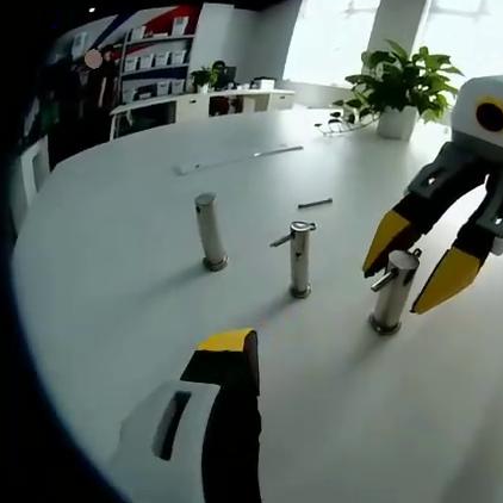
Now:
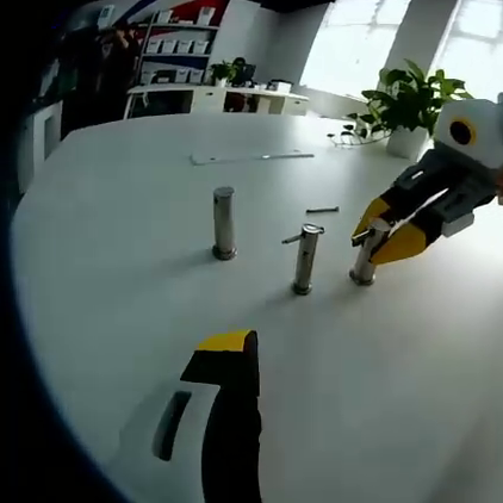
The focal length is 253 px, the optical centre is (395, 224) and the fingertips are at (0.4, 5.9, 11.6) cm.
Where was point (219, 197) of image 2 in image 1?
[201, 205]
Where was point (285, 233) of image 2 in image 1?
[277, 232]
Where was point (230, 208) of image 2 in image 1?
[214, 215]
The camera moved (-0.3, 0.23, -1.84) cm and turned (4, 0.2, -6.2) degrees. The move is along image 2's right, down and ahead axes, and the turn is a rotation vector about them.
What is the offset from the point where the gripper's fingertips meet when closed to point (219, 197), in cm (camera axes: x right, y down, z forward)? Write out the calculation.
In image 1: (201, 205)
Lens distortion: too large to triangulate
Depth by eye: about 16.9 cm
Right of the camera: about -14.4 cm
Down from the camera: about -2.2 cm
Offset = (right, down, depth) - fingertips = (-14.4, -2.2, 16.9) - (0.4, 5.9, 11.6) = (-14.8, -8.1, 5.3) cm
Between the fingers? no
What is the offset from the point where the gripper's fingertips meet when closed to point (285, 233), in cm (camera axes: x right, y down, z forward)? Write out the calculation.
In image 1: (277, 232)
Lens distortion: small
With the camera's turn undone = (277, 232) rotated by (-4, -0.2, 6.2) degrees = (274, 237)
Disparity in x = 274 - 285 = -11 px
Pixels from centre = 274 - 395 = -121 px
Depth = (focal length * move right - pixels from centre * move ahead) / disparity = (253 * (-0.3) - (-121) * (-1.84)) / (-11) = (-75.9 - 222.64) / (-11) = -298.54 / (-11) = 27.1 cm
Right of the camera: about -12.7 cm
Down from the camera: about 0.9 cm
Offset = (right, down, depth) - fingertips = (-12.7, 0.9, 27.1) - (0.4, 5.9, 11.6) = (-13.1, -5.0, 15.5) cm
Between the fingers? no
